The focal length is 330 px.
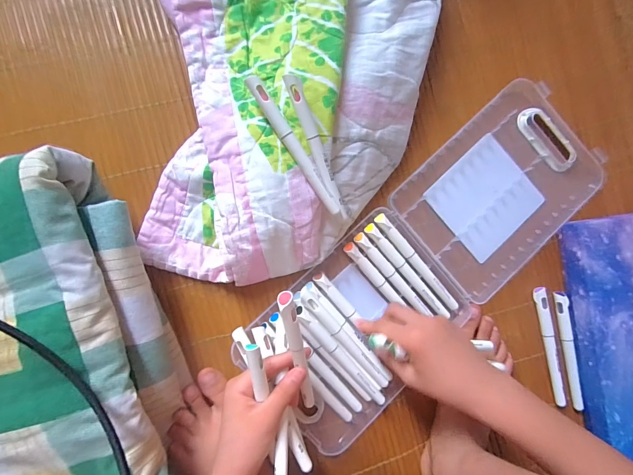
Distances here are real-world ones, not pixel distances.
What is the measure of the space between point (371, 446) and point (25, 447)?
30.2cm

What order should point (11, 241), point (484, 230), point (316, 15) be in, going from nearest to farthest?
1. point (11, 241)
2. point (316, 15)
3. point (484, 230)

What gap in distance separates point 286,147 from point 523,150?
11.17 inches

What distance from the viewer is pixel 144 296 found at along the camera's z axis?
0.910 ft

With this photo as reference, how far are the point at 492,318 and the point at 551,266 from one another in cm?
9.3

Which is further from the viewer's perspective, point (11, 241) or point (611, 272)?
point (611, 272)

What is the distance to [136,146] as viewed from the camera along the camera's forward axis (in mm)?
319

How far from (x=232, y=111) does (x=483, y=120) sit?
27.4cm

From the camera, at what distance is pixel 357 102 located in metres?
0.30

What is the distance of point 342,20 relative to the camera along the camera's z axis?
0.935ft

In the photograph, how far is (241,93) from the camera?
11.35 inches

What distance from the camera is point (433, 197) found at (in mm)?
364

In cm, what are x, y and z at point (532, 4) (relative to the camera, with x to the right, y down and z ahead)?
(25.3, -27.3, 38.4)

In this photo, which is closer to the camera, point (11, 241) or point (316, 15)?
point (11, 241)

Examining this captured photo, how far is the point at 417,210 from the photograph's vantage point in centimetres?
36.0

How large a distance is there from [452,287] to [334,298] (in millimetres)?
131

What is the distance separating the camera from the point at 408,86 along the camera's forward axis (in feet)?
1.05

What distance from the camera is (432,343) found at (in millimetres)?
268

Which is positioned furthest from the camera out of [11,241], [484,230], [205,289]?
[484,230]

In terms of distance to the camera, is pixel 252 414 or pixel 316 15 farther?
pixel 316 15

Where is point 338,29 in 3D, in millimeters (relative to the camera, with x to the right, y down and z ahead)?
(19, -180, 284)

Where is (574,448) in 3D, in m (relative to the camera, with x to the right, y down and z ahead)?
(0.174, 0.143, 0.222)

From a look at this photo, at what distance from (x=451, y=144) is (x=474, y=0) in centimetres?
17.3
